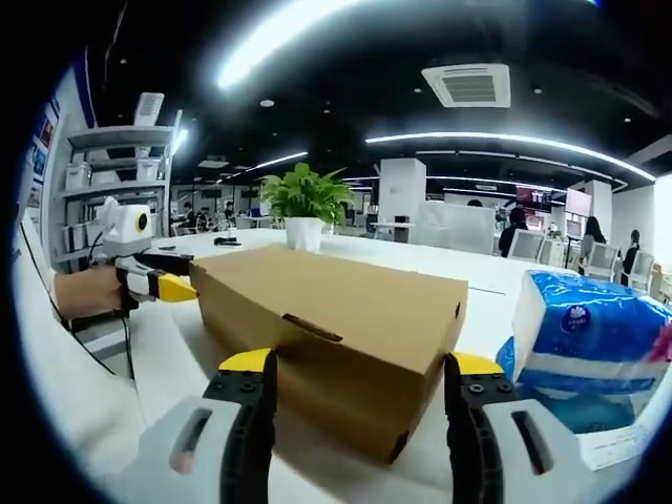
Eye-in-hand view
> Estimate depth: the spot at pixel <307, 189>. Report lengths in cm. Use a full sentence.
The depth of the spot at pixel <307, 189> is 75.3 centimetres.
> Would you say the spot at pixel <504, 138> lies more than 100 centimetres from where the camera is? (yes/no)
yes
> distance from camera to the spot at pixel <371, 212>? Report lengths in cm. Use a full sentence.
From the lens, the spot at pixel <371, 212> is about 557.8 centimetres away.
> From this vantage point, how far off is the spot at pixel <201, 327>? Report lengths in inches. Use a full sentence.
Looking through the camera, the spot at pixel <201, 327> is about 9.3 inches away.
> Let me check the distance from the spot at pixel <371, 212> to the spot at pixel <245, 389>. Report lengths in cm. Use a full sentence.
The segment joining the spot at pixel <371, 212> and the spot at pixel <245, 389> has a length of 565.4 centimetres.
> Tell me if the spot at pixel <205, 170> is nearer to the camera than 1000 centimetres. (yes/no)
yes
